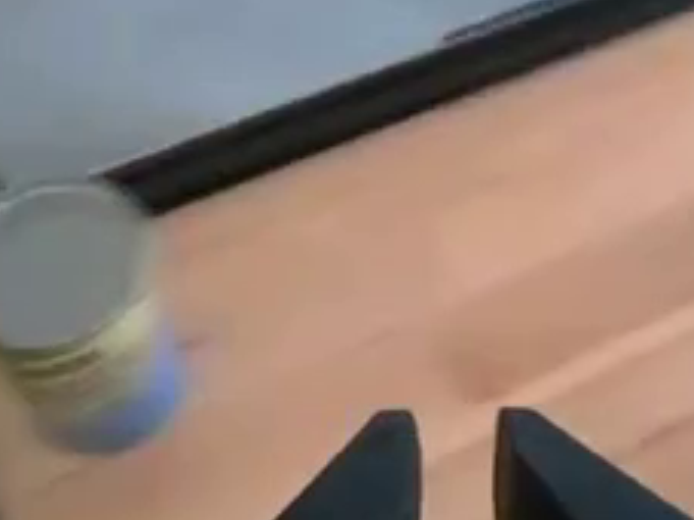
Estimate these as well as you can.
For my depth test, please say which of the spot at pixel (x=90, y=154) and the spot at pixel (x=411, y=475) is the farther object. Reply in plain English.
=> Probably the spot at pixel (x=90, y=154).
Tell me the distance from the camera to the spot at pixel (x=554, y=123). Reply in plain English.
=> Somewhere near 486 millimetres.
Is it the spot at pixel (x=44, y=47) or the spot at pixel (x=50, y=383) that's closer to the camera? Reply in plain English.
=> The spot at pixel (x=50, y=383) is nearer the lens.
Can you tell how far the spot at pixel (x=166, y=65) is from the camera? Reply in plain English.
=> Close to 1587 millimetres.
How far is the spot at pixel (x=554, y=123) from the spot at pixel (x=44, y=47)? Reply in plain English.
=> roughly 1295 millimetres
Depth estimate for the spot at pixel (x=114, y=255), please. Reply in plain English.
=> Looks like 332 millimetres.
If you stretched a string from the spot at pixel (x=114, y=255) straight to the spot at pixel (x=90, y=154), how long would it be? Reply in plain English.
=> Roughly 1207 millimetres.
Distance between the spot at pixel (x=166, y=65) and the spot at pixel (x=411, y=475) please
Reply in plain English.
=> I get 1563 millimetres.
